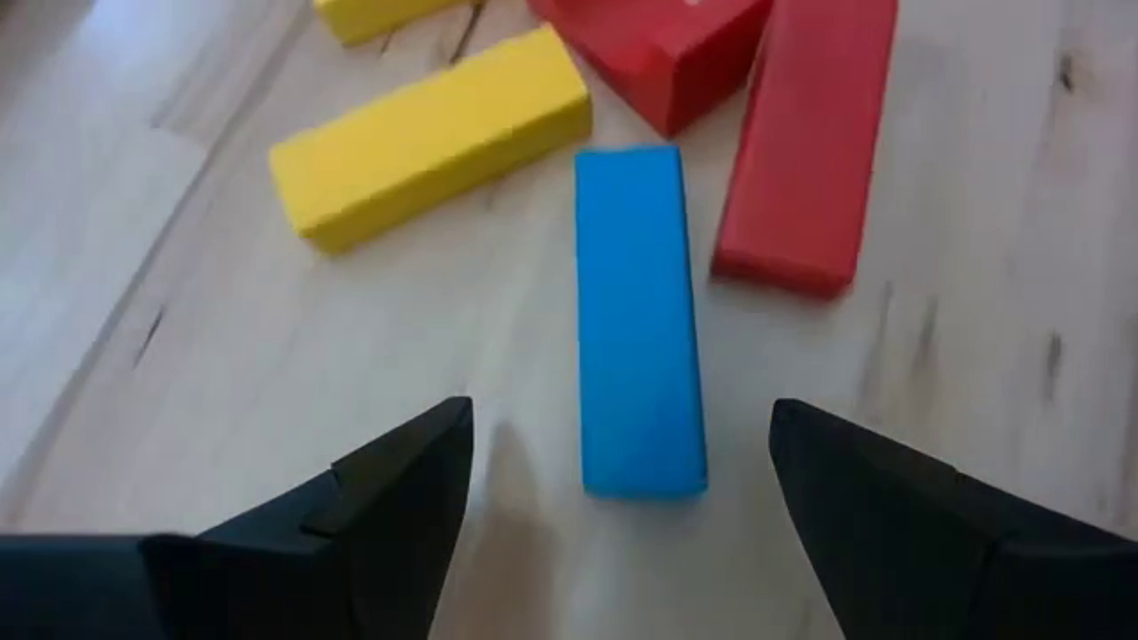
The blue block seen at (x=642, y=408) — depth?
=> 113 millimeters
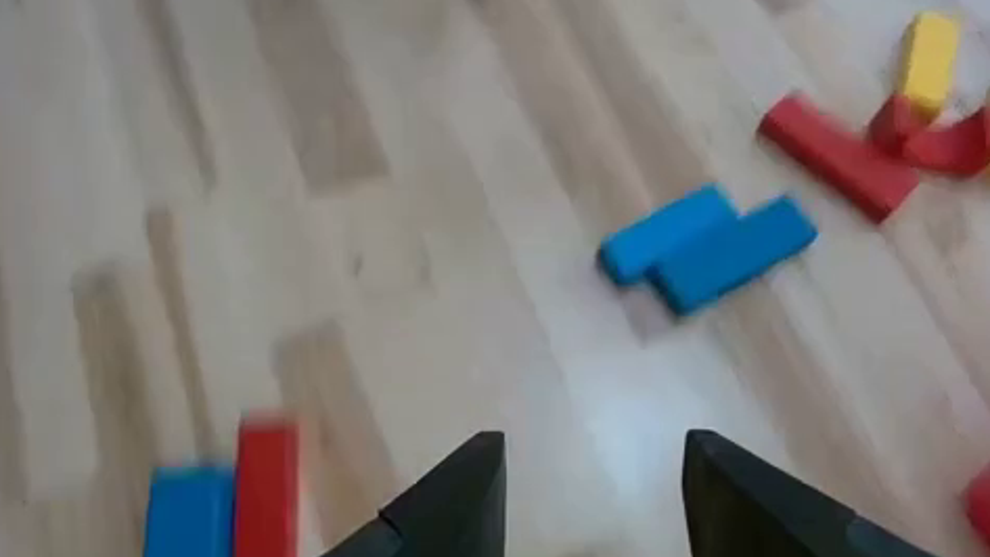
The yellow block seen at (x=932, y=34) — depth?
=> 418 millimeters
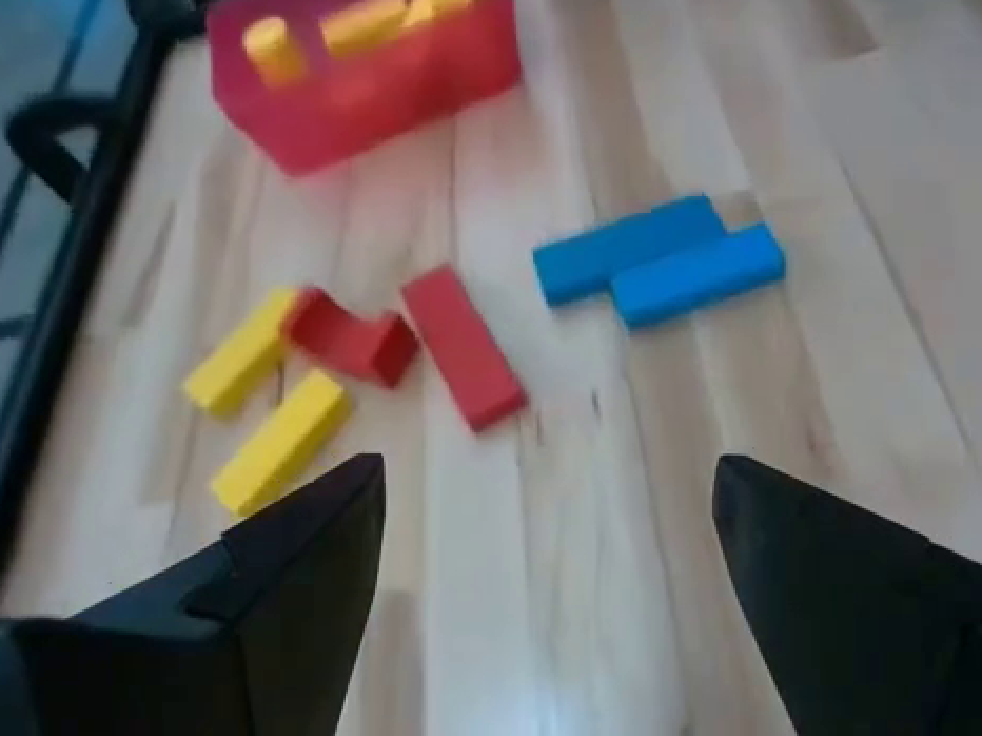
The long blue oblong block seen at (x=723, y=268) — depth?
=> 309 millimeters
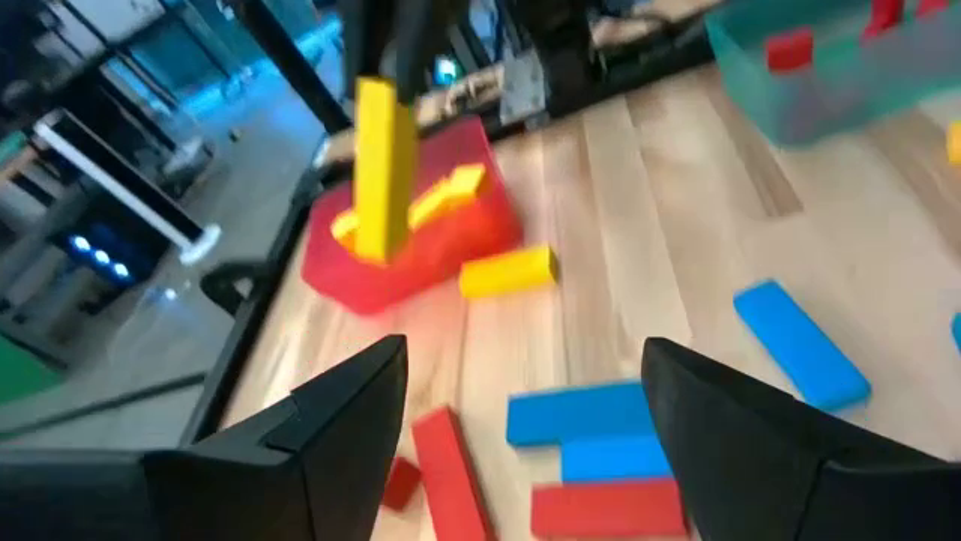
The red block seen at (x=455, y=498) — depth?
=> 277 millimeters
